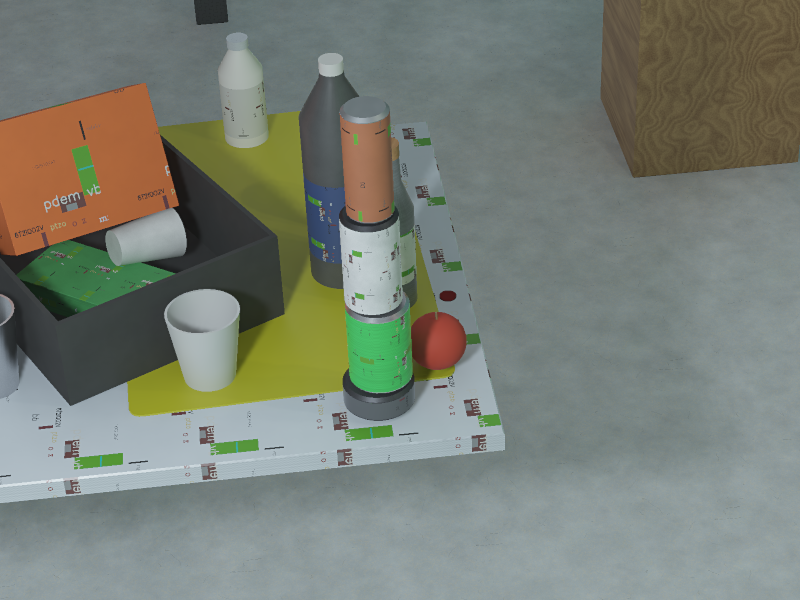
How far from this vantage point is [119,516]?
3.03m

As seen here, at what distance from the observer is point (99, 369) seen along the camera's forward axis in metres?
2.15

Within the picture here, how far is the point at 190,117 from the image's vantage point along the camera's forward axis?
406.9 cm

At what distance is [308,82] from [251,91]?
1.63m

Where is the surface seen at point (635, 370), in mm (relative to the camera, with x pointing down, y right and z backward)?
(128, 428, -3288)

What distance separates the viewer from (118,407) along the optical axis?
84.81 inches

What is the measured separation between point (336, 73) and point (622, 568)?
3.581ft

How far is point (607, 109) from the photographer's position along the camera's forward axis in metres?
4.00

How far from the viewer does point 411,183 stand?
252.3 centimetres

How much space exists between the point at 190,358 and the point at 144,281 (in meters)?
0.19

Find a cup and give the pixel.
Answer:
[147,239]

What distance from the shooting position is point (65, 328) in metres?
2.09

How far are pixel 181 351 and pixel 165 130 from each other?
0.62m

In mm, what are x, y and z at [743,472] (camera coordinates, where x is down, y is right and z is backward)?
(292, 581, -3059)

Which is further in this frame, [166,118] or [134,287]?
[166,118]

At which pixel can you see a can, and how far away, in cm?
[371, 264], 198.7 cm

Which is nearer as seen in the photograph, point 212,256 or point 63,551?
point 212,256

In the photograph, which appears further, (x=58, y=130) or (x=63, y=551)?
(x=63, y=551)

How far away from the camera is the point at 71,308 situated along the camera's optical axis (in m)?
2.28
